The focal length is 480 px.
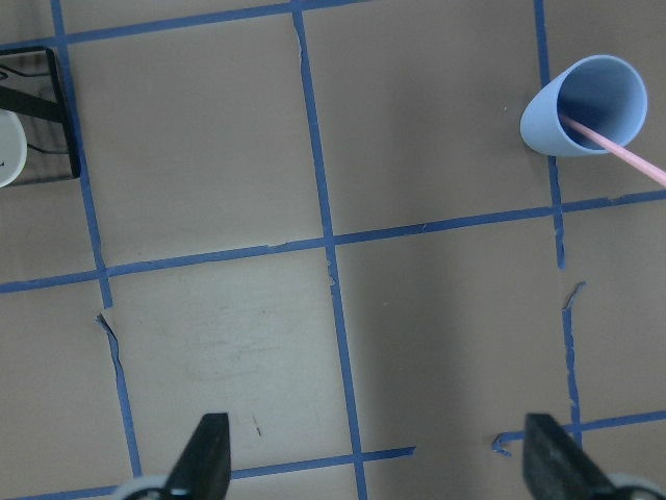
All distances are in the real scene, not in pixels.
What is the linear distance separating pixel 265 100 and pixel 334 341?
25.8 centimetres

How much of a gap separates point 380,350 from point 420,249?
0.115 metres

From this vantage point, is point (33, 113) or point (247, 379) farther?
point (247, 379)

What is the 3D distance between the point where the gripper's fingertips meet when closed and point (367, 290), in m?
0.346

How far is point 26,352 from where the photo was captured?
0.508 meters

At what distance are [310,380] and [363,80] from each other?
0.315m

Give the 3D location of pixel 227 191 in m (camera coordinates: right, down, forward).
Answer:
(-0.111, -0.062, 0.496)

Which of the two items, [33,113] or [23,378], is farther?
[23,378]

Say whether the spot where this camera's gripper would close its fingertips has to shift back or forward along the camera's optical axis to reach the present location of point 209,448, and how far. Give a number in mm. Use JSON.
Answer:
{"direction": "back", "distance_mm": 35}

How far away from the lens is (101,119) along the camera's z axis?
1.601ft

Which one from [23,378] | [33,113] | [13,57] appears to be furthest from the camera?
[23,378]

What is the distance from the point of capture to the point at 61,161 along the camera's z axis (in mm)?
487

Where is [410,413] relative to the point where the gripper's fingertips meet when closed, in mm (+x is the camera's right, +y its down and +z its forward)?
(68, 115, 357)

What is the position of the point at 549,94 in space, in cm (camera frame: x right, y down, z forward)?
(17.8, -13.1, 40.0)

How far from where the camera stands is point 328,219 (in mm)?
499

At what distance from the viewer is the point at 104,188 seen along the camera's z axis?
49.4cm

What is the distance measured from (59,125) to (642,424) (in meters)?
0.685

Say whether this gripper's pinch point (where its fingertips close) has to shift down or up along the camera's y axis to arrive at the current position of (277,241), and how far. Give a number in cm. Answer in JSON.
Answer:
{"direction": "up", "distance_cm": 6.9}

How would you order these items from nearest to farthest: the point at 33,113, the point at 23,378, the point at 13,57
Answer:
the point at 33,113 → the point at 13,57 → the point at 23,378

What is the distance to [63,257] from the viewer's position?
1.640 feet

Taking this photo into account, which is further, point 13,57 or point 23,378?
point 23,378

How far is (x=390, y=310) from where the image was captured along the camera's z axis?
50.7cm

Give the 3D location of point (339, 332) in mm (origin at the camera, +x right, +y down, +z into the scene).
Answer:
(4, 85, 509)

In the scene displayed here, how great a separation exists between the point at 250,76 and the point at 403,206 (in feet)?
0.666

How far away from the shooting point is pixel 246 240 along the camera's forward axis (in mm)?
500

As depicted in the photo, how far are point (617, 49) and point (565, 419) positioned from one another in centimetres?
38.8

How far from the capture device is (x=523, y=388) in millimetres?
515
